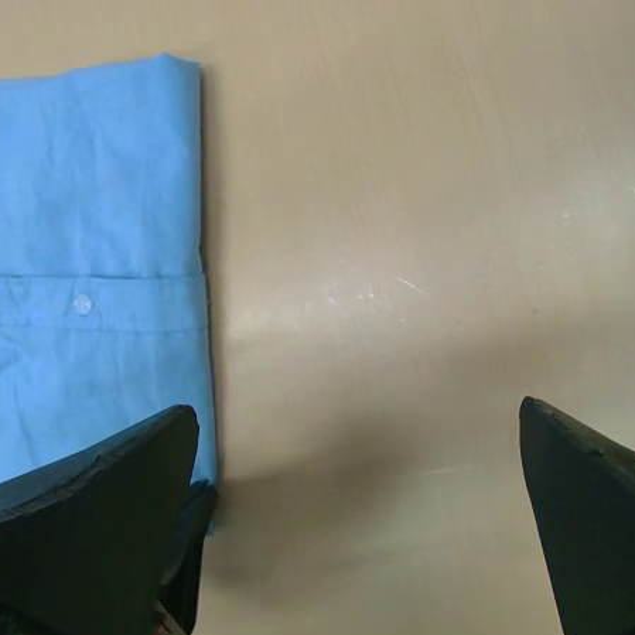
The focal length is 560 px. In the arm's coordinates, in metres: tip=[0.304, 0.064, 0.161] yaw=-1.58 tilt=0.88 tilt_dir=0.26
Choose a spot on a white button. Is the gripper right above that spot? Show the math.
White button: at (82, 303)
Where the gripper would land: (449, 372)
Error right in the image ≈ -0.203 m
Error up in the image ≈ 0.038 m
Image right, in the arm's axes = (cos(yaw), sin(yaw)) = (cos(-1.58), sin(-1.58)) = (-0.009, -1.000)
Image up, in the arm's axes = (-sin(yaw), cos(yaw)) = (1.000, -0.009)
Move = error right × image right + error up × image up = -0.203 × (-0.009, -1.000) + 0.038 × (1.000, -0.009) = (0.040, 0.203) m
Goal = tip + move = (0.304, 0.064) + (0.040, 0.203) = (0.344, 0.267) m
Length of the move = √(0.040² + 0.203²) = 0.207 m
Lined up (within 0.02 m)? 0.207 ≥ 0.02, so no
